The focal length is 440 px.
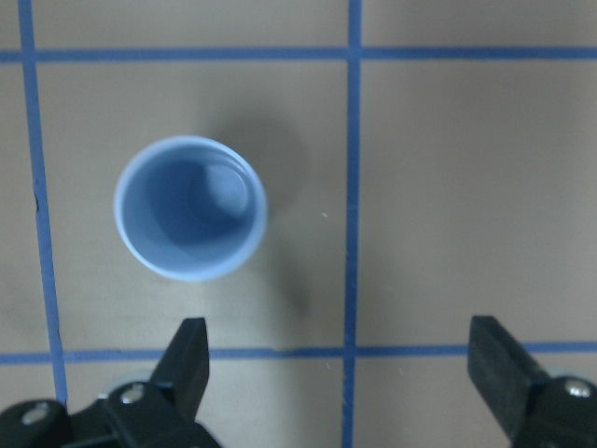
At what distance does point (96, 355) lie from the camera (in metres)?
0.356

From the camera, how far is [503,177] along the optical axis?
1.121 ft

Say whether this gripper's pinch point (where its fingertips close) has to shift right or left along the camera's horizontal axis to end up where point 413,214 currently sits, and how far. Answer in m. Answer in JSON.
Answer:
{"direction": "right", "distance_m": 0.073}

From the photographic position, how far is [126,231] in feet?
0.841

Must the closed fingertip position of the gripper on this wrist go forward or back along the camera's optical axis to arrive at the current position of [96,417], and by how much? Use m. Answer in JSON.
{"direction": "back", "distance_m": 0.063}

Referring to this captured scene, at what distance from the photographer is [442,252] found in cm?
35.0

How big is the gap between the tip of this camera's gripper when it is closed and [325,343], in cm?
20.9

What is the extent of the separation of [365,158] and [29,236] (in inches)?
10.56

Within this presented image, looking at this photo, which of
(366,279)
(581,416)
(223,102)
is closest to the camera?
(581,416)

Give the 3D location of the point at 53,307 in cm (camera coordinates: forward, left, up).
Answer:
(34.9, 20.2, -6.8)

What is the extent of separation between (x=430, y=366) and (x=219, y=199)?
221 millimetres

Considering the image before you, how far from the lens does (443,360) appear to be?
1.194 feet

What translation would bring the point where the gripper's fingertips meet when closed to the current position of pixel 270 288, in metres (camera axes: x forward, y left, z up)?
(0.192, 0.040, -0.015)

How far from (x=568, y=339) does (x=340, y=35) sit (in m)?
0.308

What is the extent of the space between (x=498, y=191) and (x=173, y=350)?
0.972ft

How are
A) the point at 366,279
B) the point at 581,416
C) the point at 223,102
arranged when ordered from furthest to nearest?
the point at 366,279
the point at 223,102
the point at 581,416

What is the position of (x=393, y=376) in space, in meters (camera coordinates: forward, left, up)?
(0.365, -0.073, -0.129)

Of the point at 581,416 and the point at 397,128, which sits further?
the point at 397,128

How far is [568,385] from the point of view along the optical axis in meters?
0.102

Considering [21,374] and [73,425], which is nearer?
[73,425]

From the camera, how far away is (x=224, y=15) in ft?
1.044

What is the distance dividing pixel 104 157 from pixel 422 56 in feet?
0.824

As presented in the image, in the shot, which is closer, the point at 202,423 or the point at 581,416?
the point at 581,416

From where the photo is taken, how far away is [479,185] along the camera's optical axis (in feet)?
1.123

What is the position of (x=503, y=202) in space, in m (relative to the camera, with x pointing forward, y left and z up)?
(0.345, -0.156, 0.016)

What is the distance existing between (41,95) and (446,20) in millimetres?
306

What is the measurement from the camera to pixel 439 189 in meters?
0.342
